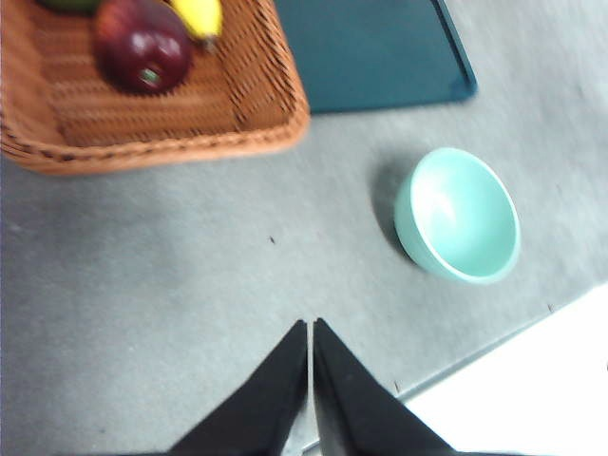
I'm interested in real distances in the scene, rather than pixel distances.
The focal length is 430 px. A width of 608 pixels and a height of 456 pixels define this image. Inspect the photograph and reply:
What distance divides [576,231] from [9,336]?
0.573 metres

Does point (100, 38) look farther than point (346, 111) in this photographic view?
No

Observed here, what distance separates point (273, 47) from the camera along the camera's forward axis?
325 millimetres

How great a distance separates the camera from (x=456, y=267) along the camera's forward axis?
0.393 meters

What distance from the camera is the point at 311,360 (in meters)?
0.165

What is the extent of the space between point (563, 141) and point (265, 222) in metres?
0.450

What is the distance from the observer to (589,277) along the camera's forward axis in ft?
1.684

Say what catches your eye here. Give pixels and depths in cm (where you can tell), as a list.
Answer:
- basket (191, 138)
- green fruit (66, 5)
- banana (200, 14): 32.0 cm
- dark teal tray (380, 52): 46.0 cm
- plum (143, 56): 27.9 cm

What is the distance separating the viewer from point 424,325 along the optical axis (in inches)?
15.27

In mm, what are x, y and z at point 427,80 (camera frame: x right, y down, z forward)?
(128, -165, 480)

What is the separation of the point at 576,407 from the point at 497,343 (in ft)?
0.380

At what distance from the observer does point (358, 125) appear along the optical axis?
422mm

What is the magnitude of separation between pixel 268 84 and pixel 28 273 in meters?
0.207

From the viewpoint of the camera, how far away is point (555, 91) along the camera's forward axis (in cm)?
60.2

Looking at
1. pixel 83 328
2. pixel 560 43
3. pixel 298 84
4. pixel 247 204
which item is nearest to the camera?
pixel 83 328

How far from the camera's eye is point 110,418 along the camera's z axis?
264 mm

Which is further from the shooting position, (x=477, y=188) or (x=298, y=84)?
(x=477, y=188)

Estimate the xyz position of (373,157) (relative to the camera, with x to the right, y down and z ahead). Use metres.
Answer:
(0.061, -0.069, 0.419)
